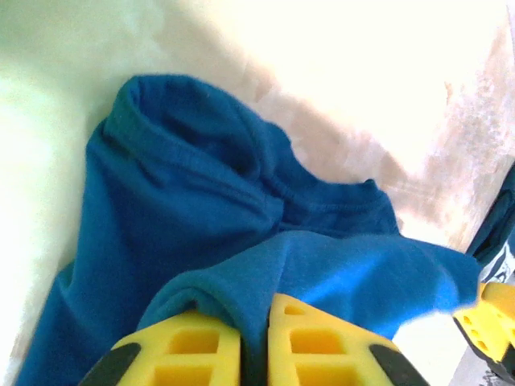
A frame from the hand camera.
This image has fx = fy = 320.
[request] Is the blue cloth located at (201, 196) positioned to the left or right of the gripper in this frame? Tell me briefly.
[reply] Relative to the end effector, the blue cloth located at (201, 196) falls on the left.
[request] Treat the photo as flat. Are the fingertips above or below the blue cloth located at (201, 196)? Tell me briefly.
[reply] The fingertips appear below the blue cloth located at (201, 196) in the photo.
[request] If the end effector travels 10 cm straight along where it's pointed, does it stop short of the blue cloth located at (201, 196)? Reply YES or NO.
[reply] NO
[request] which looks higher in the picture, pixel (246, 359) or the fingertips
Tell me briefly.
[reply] In the picture, the fingertips appear higher than pixel (246, 359).
